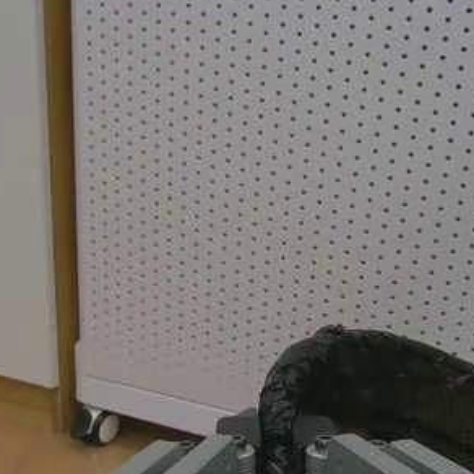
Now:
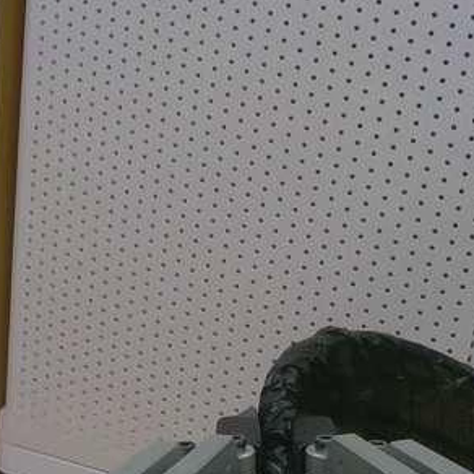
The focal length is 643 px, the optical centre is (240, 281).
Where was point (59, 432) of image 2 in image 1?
[133, 364]
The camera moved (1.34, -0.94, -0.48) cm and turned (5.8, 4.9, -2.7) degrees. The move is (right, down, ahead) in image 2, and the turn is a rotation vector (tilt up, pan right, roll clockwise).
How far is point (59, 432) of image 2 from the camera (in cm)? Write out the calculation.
Match in image 1: (133, 364)
Lens distortion: small
Without the rotation = (133, 364) rotated by (-5.8, -4.9, 2.7) degrees = (67, 427)
Parallax in x = 67 - 59 = 8 px, too small to triangulate
Depth ≈ 78.4 cm
